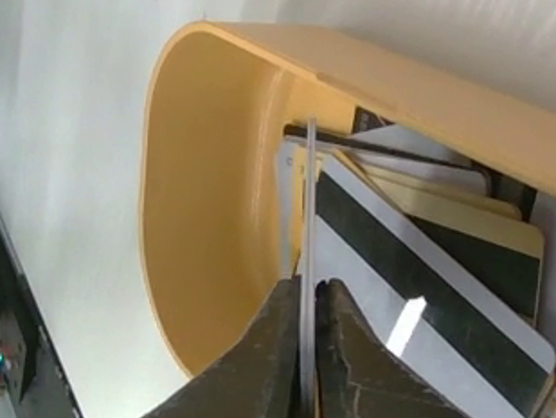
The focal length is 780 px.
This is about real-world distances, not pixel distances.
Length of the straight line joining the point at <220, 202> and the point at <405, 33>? It comes to 3.4 inches.
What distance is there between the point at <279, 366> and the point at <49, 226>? Close to 16.0 inches.
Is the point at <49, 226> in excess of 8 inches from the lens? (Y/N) Y.
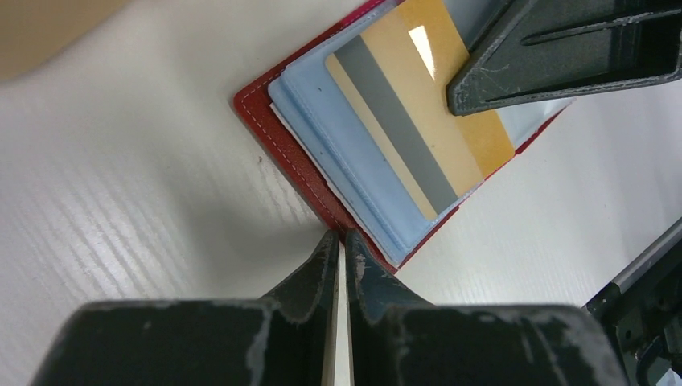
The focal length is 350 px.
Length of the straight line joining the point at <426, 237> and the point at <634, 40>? It comes to 4.6 inches.
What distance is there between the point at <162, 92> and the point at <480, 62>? Close to 4.8 inches.
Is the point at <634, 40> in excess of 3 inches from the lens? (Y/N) Y.
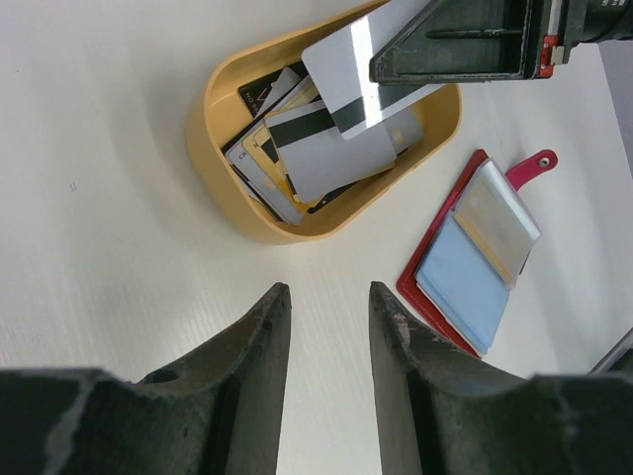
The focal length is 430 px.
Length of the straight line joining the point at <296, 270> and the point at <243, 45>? It comes to 5.5 inches.
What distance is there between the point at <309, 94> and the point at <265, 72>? Close to 1.1 inches.
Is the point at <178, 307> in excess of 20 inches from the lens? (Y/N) N.
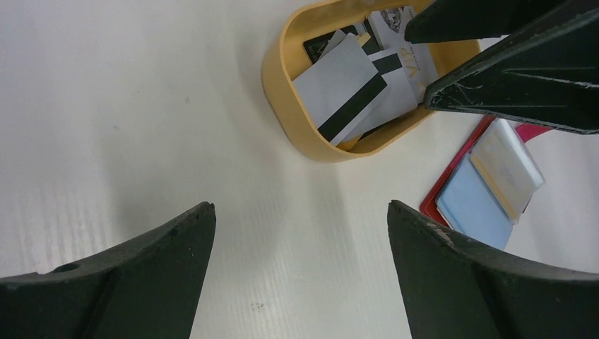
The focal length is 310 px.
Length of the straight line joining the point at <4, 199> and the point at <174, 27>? It comes to 5.2 inches.
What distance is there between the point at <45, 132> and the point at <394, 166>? Close to 9.2 inches.
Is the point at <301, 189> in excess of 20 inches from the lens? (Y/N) N.
